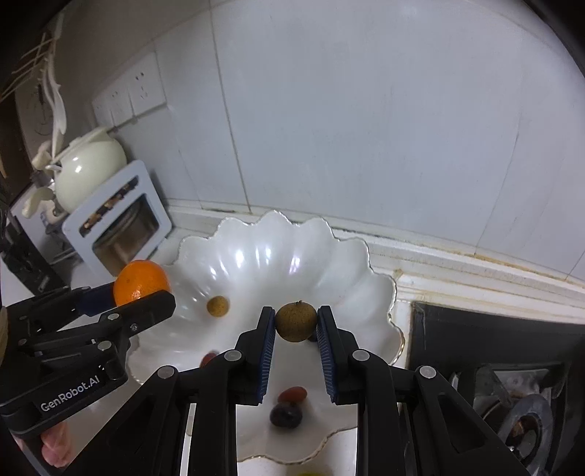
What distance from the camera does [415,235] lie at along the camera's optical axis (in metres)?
0.266

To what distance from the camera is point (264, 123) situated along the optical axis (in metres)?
0.229

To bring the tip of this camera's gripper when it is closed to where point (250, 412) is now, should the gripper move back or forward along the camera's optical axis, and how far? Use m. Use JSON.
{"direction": "forward", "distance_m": 0.049}

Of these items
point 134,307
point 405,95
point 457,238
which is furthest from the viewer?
point 457,238

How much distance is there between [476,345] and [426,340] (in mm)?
77

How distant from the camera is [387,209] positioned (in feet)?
0.843

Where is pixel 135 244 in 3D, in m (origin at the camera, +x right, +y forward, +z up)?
(-0.290, 0.335, 0.012)

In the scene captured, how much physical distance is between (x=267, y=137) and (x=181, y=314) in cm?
24.0

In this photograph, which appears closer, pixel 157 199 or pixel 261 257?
pixel 261 257

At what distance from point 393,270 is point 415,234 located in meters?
0.061

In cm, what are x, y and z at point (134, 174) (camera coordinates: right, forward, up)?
(-26.7, 28.6, 12.7)

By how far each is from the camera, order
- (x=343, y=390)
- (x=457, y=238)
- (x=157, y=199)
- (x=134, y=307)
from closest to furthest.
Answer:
(x=343, y=390), (x=134, y=307), (x=457, y=238), (x=157, y=199)

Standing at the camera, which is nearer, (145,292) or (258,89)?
(145,292)

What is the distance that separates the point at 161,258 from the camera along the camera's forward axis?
36.1 cm

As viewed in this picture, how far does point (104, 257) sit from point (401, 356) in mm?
443

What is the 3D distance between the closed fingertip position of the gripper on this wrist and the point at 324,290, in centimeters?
14.8

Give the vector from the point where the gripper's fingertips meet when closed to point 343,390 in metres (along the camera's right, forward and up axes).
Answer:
(0.015, -0.064, -0.011)

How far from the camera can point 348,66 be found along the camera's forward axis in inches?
6.05

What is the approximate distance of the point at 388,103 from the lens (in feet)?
0.551

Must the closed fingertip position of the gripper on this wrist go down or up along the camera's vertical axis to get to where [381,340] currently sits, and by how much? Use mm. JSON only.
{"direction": "down", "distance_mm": 45}

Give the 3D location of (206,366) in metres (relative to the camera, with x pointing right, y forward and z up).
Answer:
(-0.032, 0.069, -0.042)

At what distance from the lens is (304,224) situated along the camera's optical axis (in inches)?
11.33

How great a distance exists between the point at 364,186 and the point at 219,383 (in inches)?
9.58

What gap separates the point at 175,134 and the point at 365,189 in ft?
0.938

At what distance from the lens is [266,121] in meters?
0.227

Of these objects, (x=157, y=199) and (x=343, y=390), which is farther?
(x=157, y=199)

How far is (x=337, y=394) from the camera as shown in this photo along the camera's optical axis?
0.213 ft
